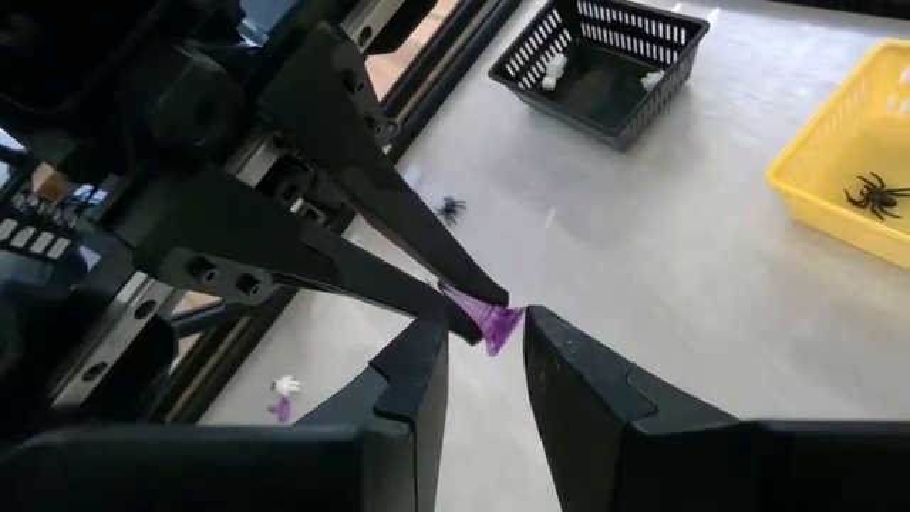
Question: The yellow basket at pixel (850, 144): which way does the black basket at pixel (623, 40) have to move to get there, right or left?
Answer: right

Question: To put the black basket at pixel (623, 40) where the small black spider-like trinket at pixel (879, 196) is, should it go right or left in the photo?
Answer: right

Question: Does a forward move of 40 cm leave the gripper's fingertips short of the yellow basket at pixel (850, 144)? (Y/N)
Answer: N

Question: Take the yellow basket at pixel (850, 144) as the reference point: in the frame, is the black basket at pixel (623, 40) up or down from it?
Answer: up

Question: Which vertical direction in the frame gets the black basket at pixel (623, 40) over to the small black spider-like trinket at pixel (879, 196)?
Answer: down

